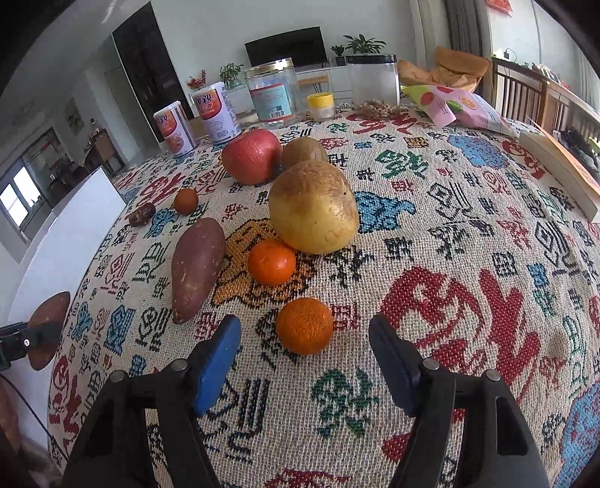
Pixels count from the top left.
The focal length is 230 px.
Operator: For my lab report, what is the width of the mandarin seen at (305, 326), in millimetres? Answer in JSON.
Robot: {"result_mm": 31}
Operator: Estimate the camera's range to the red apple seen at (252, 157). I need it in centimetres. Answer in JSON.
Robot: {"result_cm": 21.6}
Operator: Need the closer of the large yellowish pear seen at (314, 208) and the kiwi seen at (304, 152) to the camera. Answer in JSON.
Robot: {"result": "large yellowish pear"}
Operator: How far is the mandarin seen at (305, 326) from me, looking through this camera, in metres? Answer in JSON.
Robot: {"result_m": 0.116}
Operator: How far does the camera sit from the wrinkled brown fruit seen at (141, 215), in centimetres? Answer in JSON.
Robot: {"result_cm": 25.0}
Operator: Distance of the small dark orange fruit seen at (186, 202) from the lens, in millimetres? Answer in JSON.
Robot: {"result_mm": 232}
